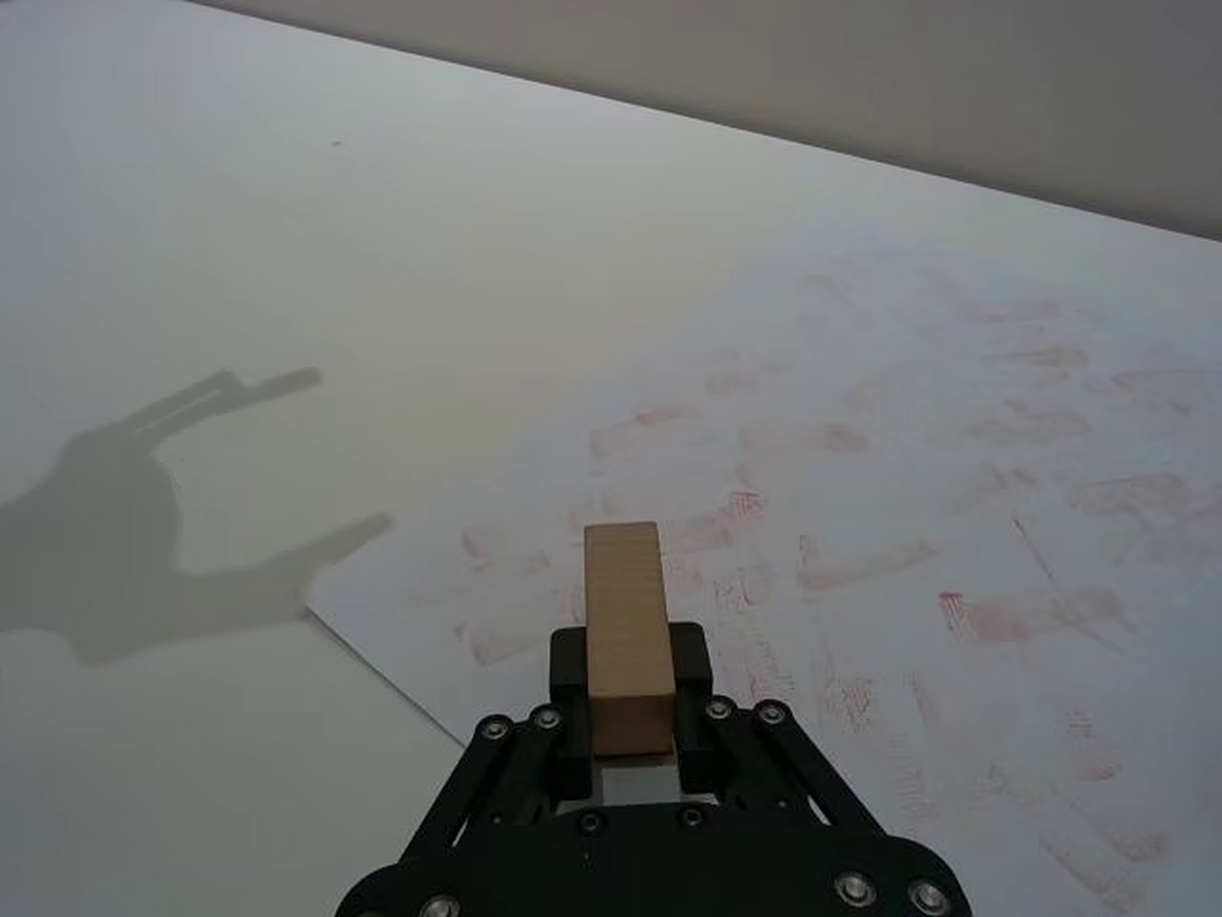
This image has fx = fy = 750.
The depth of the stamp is 16.9 cm.
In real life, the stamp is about 5.2 cm long.
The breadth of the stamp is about 1.8 cm.
